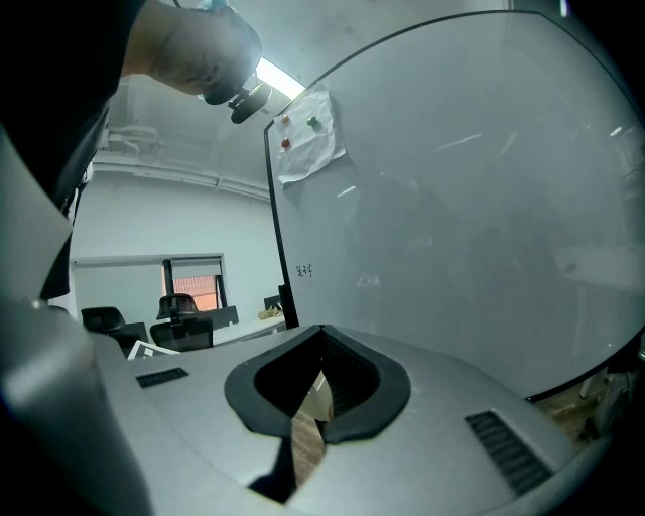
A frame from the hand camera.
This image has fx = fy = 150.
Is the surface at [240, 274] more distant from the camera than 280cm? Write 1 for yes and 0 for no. 0
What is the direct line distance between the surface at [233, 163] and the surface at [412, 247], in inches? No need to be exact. 126in
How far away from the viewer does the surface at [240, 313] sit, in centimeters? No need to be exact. 205cm
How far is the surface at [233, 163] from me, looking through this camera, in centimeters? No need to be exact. 231cm
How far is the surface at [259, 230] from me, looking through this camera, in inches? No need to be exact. 103in
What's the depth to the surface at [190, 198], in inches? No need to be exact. 72in
